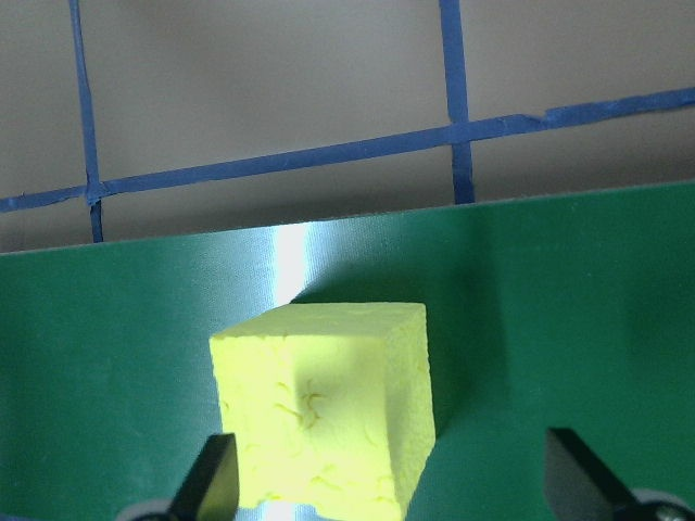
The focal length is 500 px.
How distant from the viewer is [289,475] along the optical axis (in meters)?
0.17

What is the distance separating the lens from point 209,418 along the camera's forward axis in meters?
0.24

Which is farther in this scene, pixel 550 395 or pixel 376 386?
pixel 550 395

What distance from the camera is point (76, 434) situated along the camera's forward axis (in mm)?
265

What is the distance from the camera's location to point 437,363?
202 millimetres

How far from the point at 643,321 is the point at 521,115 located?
120mm

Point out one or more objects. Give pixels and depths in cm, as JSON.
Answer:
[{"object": "block", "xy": [320, 424], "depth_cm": 16.2}]

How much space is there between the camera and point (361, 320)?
176 millimetres

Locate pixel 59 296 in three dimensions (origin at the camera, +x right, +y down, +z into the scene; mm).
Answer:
(-153, 19, 262)

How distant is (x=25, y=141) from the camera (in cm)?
35.7

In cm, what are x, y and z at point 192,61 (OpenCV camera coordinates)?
(-9.8, -12.2, 30.8)

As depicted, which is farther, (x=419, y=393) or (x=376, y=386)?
(x=419, y=393)

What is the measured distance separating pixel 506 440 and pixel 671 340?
2.73 inches

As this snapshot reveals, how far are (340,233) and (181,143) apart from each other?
0.16 metres

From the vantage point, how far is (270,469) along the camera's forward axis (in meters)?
0.17

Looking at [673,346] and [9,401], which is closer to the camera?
[673,346]

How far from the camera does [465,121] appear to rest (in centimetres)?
25.9
